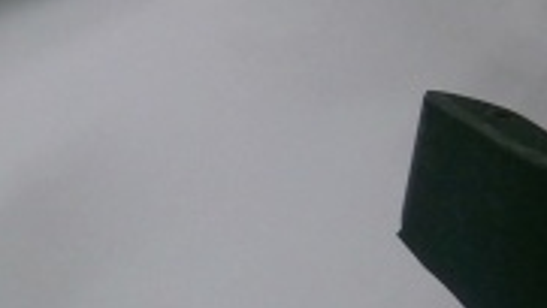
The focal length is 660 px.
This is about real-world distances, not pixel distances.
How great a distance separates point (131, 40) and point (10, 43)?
2.04 inches

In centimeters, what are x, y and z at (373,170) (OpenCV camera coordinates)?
(4.0, 0.7, 28.9)

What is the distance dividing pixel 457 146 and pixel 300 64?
0.692 feet

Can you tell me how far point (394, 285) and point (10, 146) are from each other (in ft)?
0.492

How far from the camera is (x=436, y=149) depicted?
0.346 feet

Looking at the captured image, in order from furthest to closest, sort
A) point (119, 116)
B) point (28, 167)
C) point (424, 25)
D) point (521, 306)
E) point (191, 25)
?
point (424, 25) → point (191, 25) → point (119, 116) → point (28, 167) → point (521, 306)

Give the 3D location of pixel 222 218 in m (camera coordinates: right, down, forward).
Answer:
(-0.019, 0.024, 0.240)

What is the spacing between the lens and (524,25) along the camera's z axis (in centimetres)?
40.8

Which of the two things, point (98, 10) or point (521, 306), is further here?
point (98, 10)

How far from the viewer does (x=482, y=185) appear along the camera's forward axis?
98 mm

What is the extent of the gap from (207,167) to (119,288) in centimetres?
6.3

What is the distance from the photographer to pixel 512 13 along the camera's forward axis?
41.0cm

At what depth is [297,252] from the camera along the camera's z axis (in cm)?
24.7

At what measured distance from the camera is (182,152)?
250 mm

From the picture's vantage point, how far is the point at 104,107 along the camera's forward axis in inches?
9.62

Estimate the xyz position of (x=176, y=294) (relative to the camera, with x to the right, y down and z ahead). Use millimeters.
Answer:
(-32, 46, 215)

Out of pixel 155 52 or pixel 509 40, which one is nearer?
pixel 155 52

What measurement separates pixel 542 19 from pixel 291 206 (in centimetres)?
23.9

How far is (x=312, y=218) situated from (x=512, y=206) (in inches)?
6.61

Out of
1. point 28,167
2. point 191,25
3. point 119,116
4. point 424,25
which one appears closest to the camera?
point 28,167

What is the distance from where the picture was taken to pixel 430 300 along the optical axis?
0.263 metres

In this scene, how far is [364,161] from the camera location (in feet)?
0.951

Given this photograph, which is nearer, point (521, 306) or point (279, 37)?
point (521, 306)
